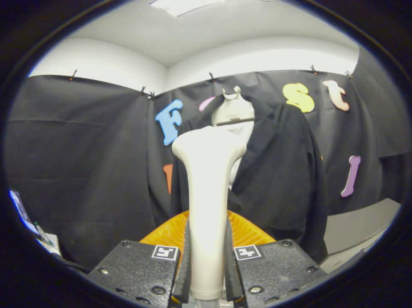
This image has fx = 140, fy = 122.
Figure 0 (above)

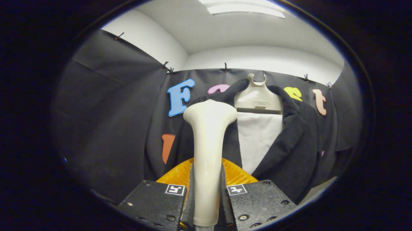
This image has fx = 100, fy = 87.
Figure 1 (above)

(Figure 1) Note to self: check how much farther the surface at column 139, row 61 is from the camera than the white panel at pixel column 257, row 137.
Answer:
41.1 cm.
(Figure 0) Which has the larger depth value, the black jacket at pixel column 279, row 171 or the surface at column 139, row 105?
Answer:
The surface at column 139, row 105.
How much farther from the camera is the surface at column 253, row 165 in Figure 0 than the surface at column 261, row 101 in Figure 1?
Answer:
7.3 cm.
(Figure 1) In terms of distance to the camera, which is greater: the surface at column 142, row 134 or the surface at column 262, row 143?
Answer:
The surface at column 142, row 134.
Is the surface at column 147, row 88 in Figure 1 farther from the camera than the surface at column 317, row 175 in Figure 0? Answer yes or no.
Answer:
Yes.
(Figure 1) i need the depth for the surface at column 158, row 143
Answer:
69.4 cm.
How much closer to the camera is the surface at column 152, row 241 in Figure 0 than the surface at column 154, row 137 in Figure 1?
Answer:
62.7 cm.
